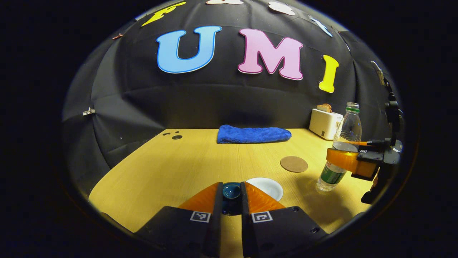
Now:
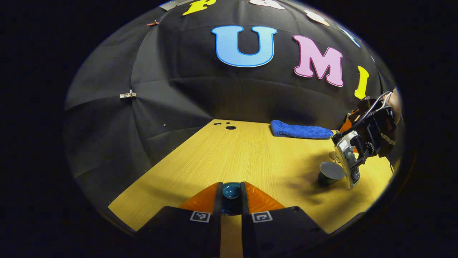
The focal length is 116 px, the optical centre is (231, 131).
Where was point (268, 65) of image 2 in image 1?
[208, 66]
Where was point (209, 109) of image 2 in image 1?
[160, 120]
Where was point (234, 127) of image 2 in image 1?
[181, 137]
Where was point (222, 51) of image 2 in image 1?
[162, 59]
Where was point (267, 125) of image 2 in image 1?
[217, 131]
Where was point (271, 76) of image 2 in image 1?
[213, 78]
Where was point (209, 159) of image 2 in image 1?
[141, 172]
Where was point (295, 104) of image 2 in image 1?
[244, 105]
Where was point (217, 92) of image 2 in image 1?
[162, 101]
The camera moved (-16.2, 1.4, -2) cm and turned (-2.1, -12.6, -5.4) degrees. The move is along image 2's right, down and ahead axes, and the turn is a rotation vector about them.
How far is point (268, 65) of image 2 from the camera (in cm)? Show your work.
Same point in image 1: (208, 66)
Lens distortion: too large to triangulate
Depth ≈ 48.6 cm
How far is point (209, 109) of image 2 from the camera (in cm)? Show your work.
Same point in image 1: (160, 120)
Lens distortion: too large to triangulate
Depth ≈ 72.6 cm
